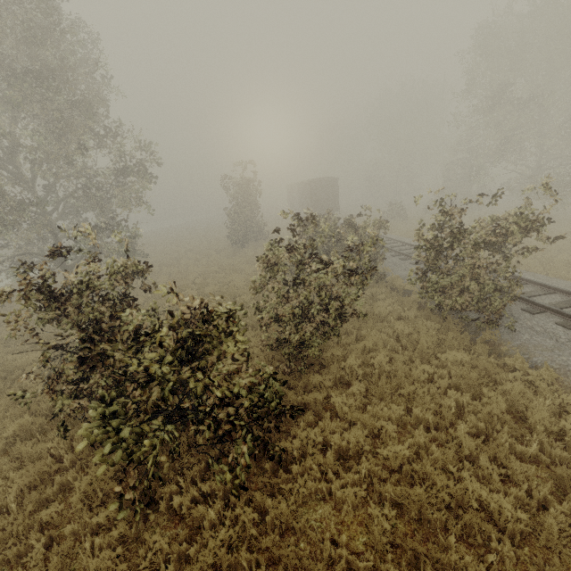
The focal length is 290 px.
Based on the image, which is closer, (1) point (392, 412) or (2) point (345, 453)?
(2) point (345, 453)

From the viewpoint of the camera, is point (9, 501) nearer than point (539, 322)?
Yes

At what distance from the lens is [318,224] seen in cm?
1366

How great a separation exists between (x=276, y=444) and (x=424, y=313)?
7.04m

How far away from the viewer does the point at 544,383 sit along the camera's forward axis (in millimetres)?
6129

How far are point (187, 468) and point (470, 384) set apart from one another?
642 cm

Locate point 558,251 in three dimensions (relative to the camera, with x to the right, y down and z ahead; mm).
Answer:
(14951, -1878, 15609)

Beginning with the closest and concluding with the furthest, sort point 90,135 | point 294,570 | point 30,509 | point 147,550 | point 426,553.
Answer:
point 426,553, point 294,570, point 147,550, point 30,509, point 90,135

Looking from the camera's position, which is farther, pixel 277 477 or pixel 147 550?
pixel 277 477

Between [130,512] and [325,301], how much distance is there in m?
5.34

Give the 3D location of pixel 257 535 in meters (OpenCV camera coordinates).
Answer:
(-0.44, 3.88, 4.43)

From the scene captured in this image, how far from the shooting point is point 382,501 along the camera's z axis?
4766 mm

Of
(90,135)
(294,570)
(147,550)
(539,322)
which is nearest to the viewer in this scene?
(294,570)

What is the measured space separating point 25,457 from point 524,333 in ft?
42.5

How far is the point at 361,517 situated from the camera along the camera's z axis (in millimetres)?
4629

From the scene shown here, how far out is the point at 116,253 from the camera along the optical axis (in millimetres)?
18000

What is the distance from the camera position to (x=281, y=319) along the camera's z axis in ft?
26.6

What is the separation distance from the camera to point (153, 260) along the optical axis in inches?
992

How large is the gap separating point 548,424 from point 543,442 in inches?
13.5

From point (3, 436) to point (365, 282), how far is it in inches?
369

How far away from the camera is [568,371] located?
6508mm
